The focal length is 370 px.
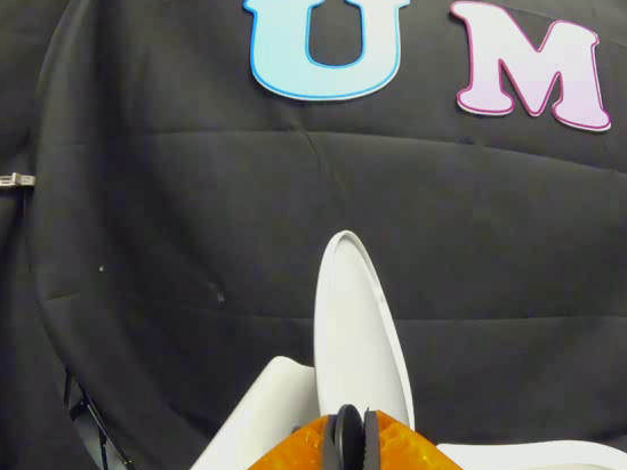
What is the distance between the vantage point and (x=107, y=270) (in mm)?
761

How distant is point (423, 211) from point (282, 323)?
377 millimetres

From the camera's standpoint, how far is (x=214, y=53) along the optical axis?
0.663m

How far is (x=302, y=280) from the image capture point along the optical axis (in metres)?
0.721

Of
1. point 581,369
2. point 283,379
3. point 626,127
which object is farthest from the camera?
point 581,369

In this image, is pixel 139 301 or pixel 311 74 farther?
pixel 139 301

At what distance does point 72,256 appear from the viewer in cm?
73.6

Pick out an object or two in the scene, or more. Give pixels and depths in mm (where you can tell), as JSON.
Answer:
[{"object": "white tank", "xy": [254, 426], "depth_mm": 357}, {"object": "white toilet lid", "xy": [354, 329]}]

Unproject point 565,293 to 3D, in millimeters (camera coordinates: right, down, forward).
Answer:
(546, 136, 672)

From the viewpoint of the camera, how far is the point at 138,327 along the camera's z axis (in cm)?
78.2

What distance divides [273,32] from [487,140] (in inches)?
19.32

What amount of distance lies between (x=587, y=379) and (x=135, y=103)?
4.261 feet

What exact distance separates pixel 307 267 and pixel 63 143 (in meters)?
0.653

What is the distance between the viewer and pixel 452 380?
726 mm

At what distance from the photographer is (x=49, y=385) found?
0.732 meters

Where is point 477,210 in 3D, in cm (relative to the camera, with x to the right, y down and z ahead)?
(31.5, -6.0, 67.4)

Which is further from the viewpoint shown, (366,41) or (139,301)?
(139,301)

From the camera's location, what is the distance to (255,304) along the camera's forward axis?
2.415 feet
